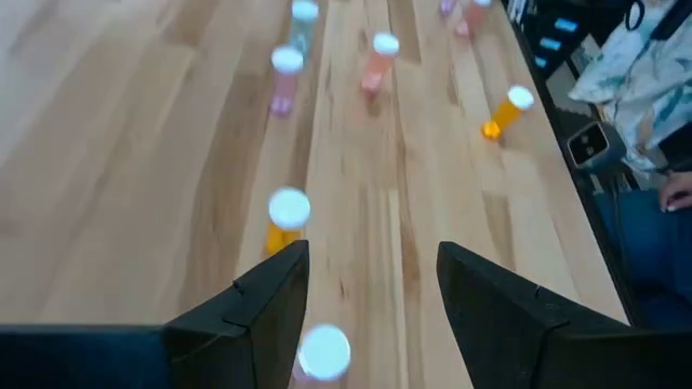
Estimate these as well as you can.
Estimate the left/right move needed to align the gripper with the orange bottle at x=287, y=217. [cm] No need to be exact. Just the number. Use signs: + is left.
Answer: 5
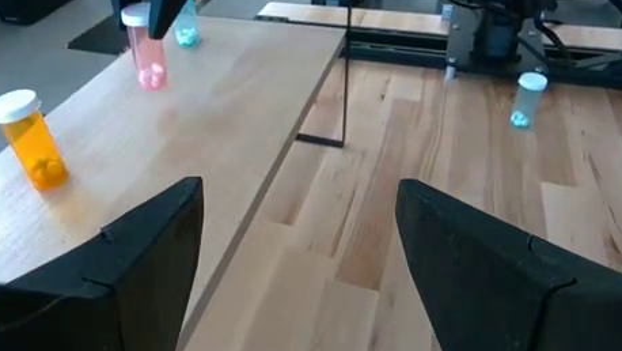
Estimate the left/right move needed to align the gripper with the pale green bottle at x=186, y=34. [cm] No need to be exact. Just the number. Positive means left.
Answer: 9
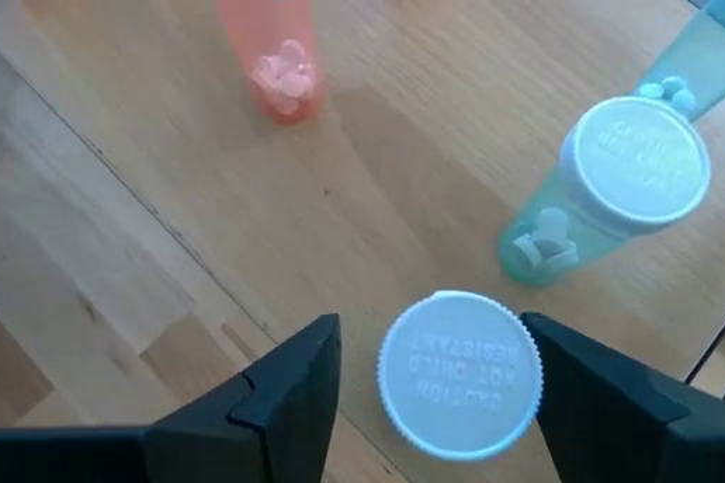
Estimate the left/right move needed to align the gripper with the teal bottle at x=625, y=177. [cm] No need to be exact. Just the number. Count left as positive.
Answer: -3
